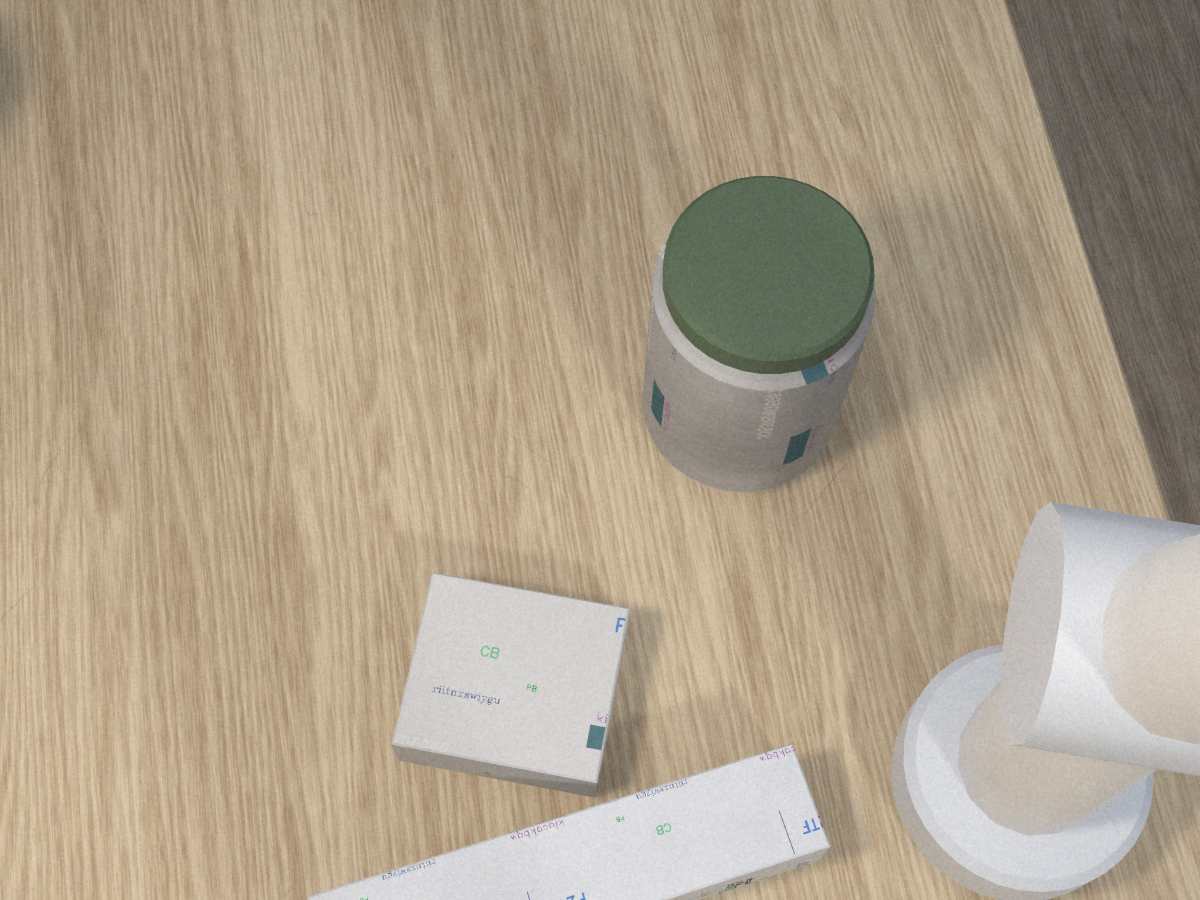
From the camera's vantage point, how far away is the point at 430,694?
661 millimetres

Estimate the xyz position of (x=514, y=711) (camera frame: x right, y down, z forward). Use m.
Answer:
(-0.033, 0.102, 0.659)

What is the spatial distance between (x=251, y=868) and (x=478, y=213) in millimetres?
309

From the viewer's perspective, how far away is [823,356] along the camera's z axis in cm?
62.0

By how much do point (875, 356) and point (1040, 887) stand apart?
0.798 ft

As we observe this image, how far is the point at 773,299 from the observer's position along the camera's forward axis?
0.619 meters

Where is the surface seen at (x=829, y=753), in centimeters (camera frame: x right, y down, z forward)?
(9.3, 12.3, 68.5)

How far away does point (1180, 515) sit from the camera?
5.621ft

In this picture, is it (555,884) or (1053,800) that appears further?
(555,884)

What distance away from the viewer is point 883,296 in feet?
2.516

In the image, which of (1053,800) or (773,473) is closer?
(1053,800)

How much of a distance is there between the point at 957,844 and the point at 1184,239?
1.357m

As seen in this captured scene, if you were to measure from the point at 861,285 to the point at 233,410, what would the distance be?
0.941ft

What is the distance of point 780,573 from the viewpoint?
715 mm

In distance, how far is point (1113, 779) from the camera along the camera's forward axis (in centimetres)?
54.5

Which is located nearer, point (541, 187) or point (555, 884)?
point (555, 884)

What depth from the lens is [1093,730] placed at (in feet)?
1.565

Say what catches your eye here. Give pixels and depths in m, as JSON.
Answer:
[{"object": "box", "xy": [512, 684], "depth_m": 0.663}]
